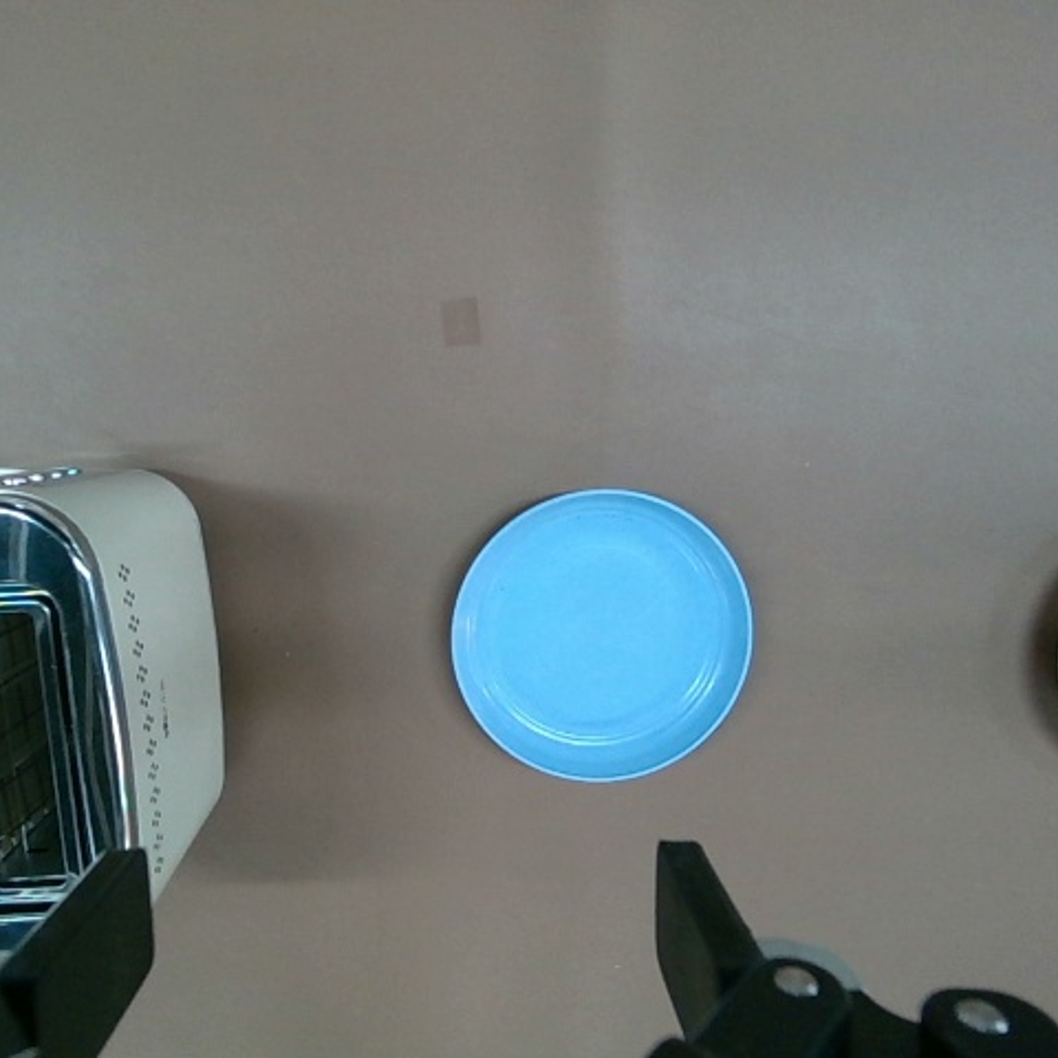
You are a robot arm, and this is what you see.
(1) Horizontally in the photo, is the path from the blue plate near column 600, row 627 to the toaster near column 56, row 589 to the right or to the left?
(A) right
(B) left
Solution: B
(2) Is the blue plate near column 600, row 627 thinner than 40 cm across?
(A) Yes
(B) No
Solution: A
(3) So to get the blue plate near column 600, row 627 to the toaster near column 56, row 589, are we moving it closer to the camera or farther from the camera?
(A) closer
(B) farther
Solution: A
